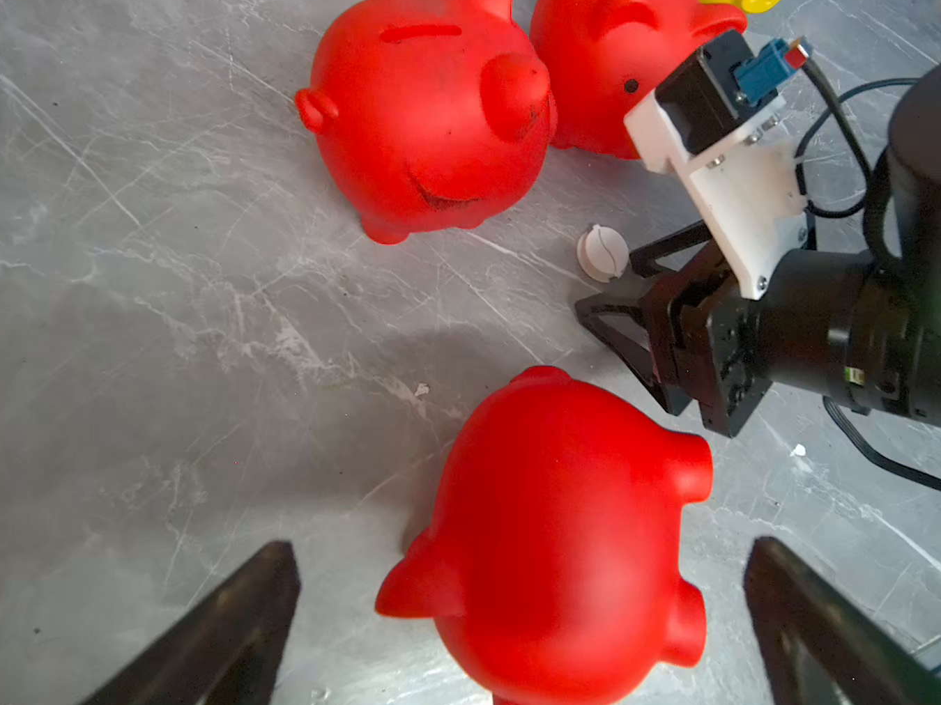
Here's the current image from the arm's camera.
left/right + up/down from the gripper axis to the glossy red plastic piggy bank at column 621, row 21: 1.9 inches to the right, then 3.9 inches up
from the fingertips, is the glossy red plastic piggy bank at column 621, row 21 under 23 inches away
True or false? true
